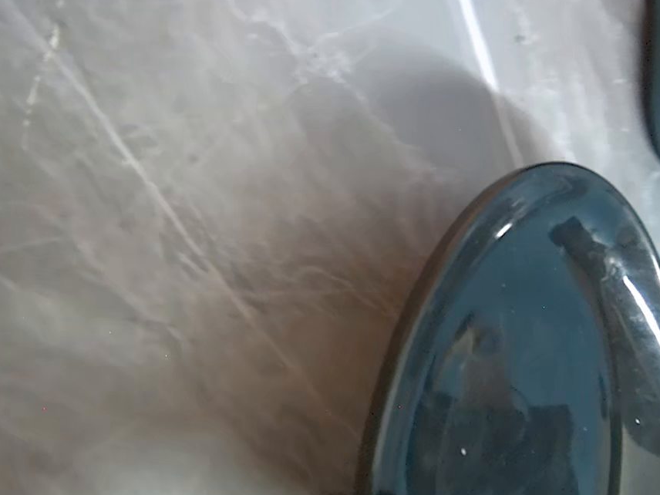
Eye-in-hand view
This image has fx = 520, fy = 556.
I'd like to know the distance between the black plate at (530, 432) and the spot at (186, 318). -> around 10.0 centimetres
How far does the black plate at (530, 432) lie from the point of view of this shot? -> around 14.7 centimetres
How far does the camera sit from the spot at (587, 446)? -> around 16.2 centimetres
Distance of the spot at (186, 318) from the lens? -> around 11.6 centimetres
Please tell me the depth of the spot at (594, 15) as seen from the camera. -> around 21.5 centimetres
What's the distance to the spot at (117, 270) from the camera position? -> around 10.9 centimetres
How far does the camera sit from the spot at (249, 35)? -> around 12.5 centimetres
